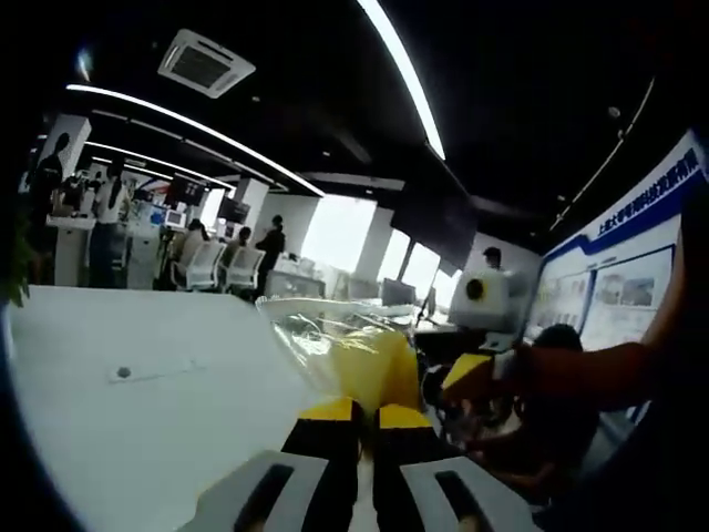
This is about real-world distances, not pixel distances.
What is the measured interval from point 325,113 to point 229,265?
7.433ft

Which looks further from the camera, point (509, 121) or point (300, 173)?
point (300, 173)

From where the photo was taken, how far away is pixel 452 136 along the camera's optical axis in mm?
2115

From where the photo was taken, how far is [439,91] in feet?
4.91

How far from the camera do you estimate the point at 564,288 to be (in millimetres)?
2039

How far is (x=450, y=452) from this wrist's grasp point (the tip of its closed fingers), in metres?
0.07

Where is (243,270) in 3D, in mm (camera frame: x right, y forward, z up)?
(-1573, 2689, 196)

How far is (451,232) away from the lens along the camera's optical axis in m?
0.93

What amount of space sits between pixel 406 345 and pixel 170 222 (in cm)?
339.7

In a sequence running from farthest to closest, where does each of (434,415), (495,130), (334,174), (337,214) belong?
(337,214) > (334,174) > (495,130) > (434,415)

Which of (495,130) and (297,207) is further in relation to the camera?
(297,207)

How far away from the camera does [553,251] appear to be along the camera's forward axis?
275.0 cm

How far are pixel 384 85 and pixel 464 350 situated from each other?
8.210ft

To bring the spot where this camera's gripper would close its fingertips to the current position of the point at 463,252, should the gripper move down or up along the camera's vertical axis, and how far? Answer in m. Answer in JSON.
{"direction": "up", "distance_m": 0.215}

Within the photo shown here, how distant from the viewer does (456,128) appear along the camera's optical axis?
6.369ft

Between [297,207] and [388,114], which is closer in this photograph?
[388,114]

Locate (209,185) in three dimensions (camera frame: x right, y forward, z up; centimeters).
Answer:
(-419.6, 480.7, 269.5)

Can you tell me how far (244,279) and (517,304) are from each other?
10.048ft

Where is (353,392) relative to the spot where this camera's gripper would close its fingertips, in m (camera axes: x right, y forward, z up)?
(-0.004, -0.012, -0.005)

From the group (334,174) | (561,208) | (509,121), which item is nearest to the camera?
(509,121)

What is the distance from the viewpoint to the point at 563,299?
2.00m

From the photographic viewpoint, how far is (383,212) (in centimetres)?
475.5

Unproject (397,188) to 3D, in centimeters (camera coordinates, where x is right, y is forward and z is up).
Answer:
(53.4, 385.4, 171.1)

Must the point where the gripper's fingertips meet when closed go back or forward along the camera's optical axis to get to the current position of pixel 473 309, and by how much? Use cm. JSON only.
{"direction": "forward", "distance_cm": 12.5}

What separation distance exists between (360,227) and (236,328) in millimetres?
4395

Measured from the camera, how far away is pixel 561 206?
214.1 centimetres

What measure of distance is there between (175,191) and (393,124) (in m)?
2.90
